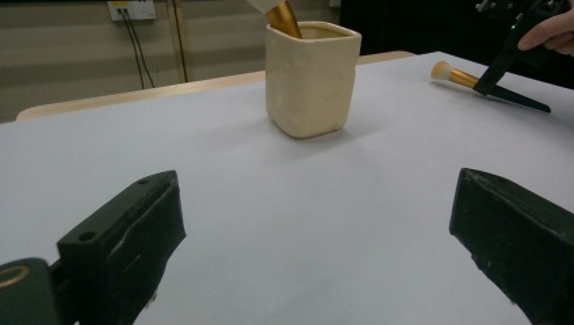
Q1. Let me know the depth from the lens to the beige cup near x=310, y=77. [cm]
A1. That's 29 centimeters.

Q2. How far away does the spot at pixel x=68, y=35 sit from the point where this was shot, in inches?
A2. Roughly 44 inches.

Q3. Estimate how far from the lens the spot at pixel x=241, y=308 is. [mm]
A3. Its depth is about 175 millimeters.

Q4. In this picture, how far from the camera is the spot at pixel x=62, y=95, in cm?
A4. About 121 centimeters from the camera.

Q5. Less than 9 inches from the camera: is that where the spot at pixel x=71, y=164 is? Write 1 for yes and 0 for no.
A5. 0

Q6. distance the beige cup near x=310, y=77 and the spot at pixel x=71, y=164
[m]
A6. Straight line: 0.25 meters.

